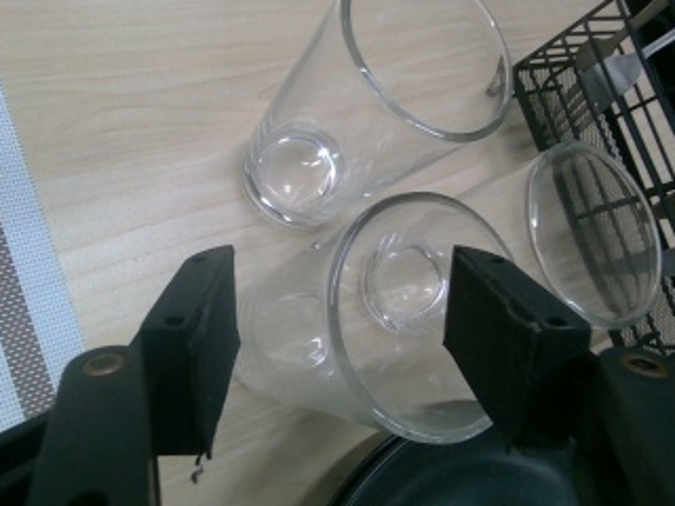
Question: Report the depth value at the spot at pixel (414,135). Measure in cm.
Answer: ~13.1 cm

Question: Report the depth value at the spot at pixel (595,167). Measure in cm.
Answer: ~17.1 cm

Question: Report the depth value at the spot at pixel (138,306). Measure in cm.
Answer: ~18.3 cm

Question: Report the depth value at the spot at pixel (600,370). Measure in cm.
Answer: ~6.9 cm

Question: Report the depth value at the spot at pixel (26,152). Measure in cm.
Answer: ~17.4 cm

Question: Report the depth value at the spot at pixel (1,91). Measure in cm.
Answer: ~17.4 cm

